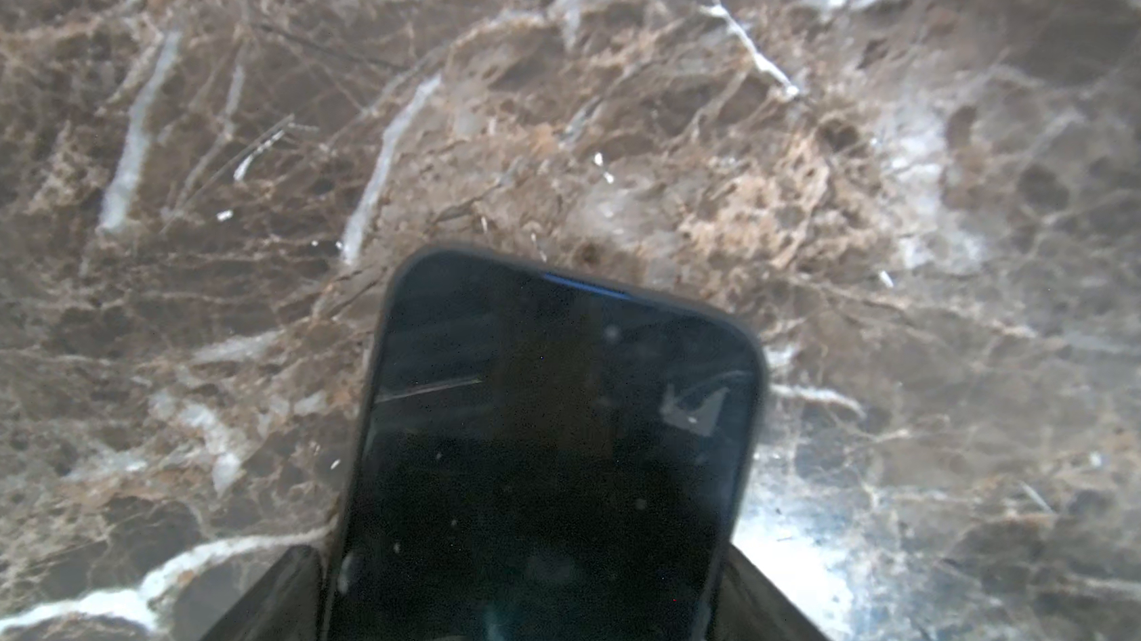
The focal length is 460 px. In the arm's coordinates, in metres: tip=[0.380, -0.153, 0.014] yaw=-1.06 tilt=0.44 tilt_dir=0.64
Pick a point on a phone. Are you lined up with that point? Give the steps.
Phone: at (541, 470)
Spot straight below the gripper: (505, 577)
Offset right in the image ~ 0.007 m
Offset up in the image ~ 0.021 m
Image right, in the arm's axes = (cos(yaw), sin(yaw)) = (cos(-1.06), sin(-1.06)) = (0.489, -0.872)
Image up, in the arm's axes = (-sin(yaw), cos(yaw)) = (0.872, 0.489)
Move = offset right * image right + offset up * image up = 0.007 * (0.489, -0.872) + 0.021 * (0.872, 0.489) = (0.022, 0.004) m
New position = tip + move = (0.380, -0.153) + (0.022, 0.004) = (0.402, -0.149) m
Length of the move = sqrt(0.022**2 + 0.004**2) = 0.022 m
Lined up (within 0.02 m)? 0.022 >= 0.02, so no
